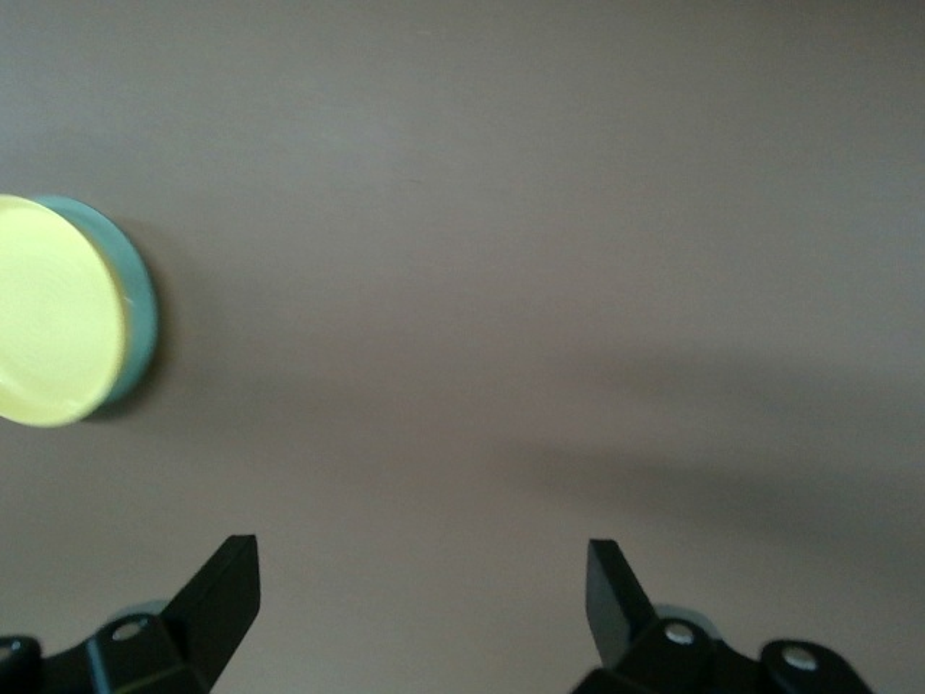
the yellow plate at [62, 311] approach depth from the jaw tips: 30.3 cm.
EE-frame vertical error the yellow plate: Up by 5.6 cm.
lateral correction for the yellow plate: Left by 31.8 cm.
